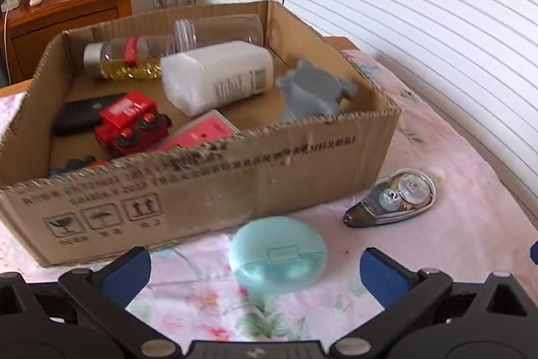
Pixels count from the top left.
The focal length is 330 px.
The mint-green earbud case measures 5.7 cm across.
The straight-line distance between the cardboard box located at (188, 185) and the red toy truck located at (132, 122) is 8.6 cm.
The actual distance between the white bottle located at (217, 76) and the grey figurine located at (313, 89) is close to 9.5 cm.
